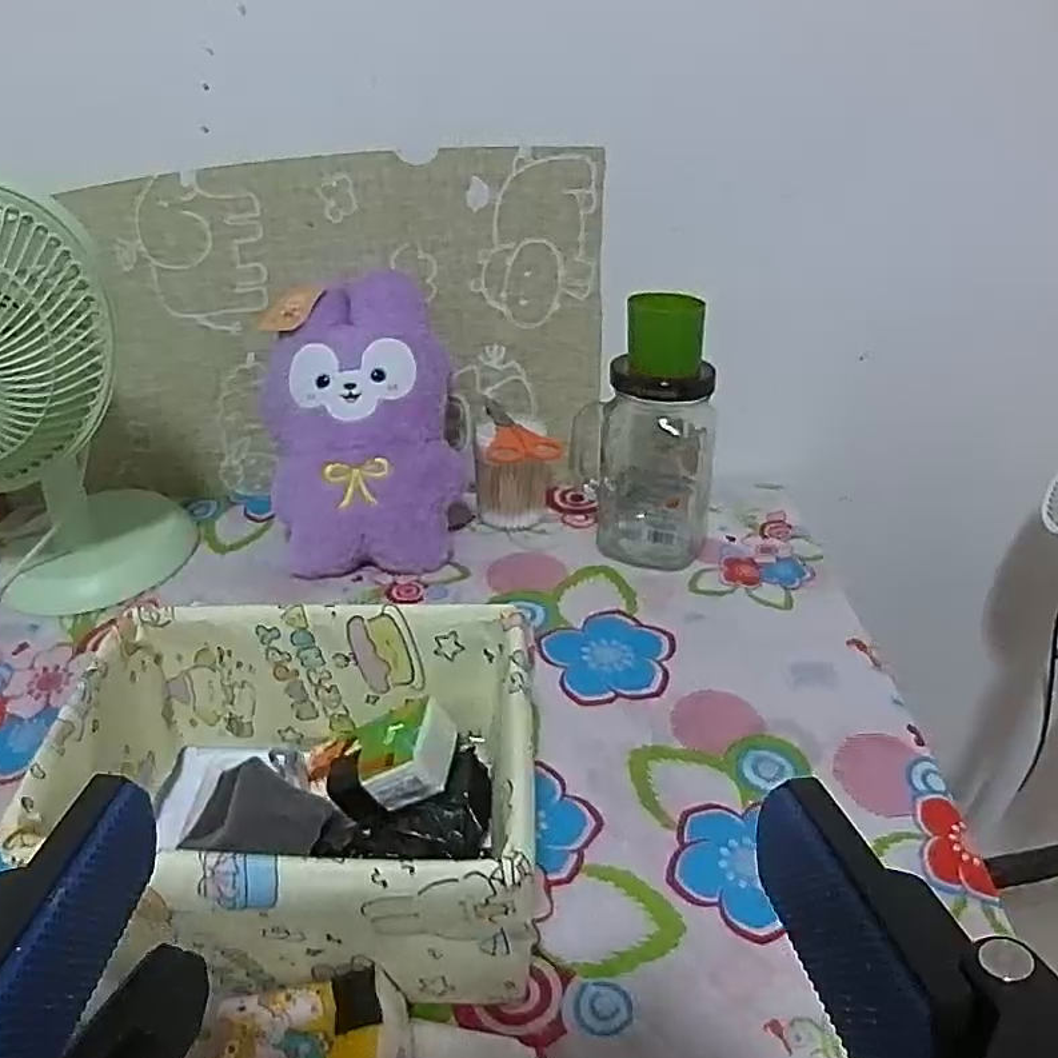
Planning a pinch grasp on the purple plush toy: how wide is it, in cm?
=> 12.5 cm
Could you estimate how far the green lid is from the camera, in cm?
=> 49.9 cm
